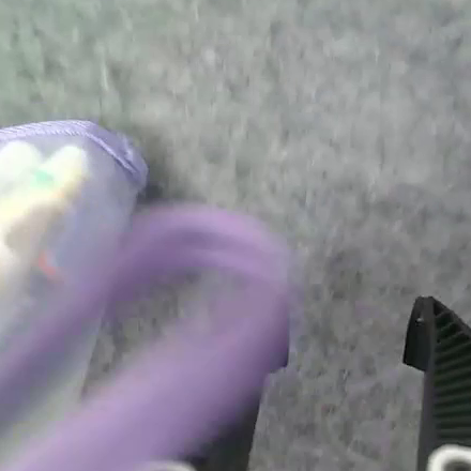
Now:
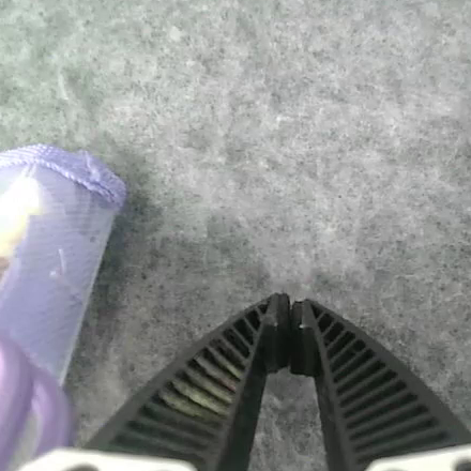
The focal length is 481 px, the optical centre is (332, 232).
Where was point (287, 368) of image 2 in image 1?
moved
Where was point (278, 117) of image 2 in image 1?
[285, 151]
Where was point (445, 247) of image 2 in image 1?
[392, 286]
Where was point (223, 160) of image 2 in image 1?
[231, 174]
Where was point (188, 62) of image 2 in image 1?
[218, 84]
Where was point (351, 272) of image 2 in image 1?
[316, 290]
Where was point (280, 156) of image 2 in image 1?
[280, 184]
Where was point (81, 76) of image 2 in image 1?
[122, 72]
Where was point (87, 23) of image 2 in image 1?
[135, 25]
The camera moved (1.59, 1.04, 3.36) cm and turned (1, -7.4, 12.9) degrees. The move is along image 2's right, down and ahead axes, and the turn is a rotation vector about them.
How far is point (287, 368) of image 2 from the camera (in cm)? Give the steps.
Same point in image 1: it moved, so can't triangulate
Depth ~ 13.1 cm
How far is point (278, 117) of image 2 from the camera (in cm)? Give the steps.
Same point in image 1: (285, 151)
Lens distortion: small
Corrected for the turn = (285, 151) rotated by (-1, 7.4, -12.9) degrees = (331, 166)
Disparity in x = 331 - 278 = 53 px
Pixels from centre = 331 - 332 = -1 px
Depth = (focal length * move right - pixels from centre * move ahead) / disparity = (481 * 1.59 - (-1) * 3.36) / 53 = (764.79 - (-3.36)) / 53 = 768.15 / 53 = 14.5 cm
